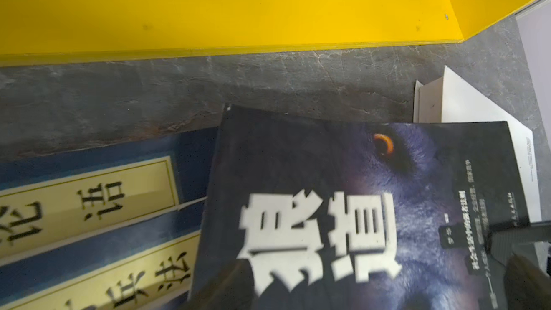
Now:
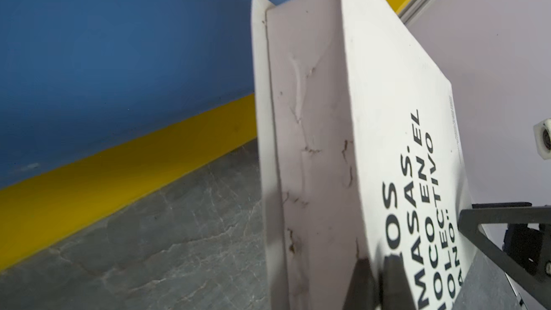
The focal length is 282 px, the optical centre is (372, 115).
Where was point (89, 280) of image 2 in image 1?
[332, 86]
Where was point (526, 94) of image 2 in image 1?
out of view
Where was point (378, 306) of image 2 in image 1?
on the gripper
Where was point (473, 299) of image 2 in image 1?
out of view
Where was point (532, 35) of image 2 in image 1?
out of view
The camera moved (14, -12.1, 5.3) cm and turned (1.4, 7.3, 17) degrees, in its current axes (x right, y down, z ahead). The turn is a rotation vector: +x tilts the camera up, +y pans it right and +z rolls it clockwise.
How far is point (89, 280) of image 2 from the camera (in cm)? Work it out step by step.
Match in image 1: (332, 86)
Lens distortion: small, but non-square pixels can throw off triangulation
Estimated depth ≈ 21.7 cm
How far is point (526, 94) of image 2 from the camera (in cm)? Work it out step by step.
Match in image 1: out of view, so can't triangulate
Estimated depth ≈ 57.0 cm
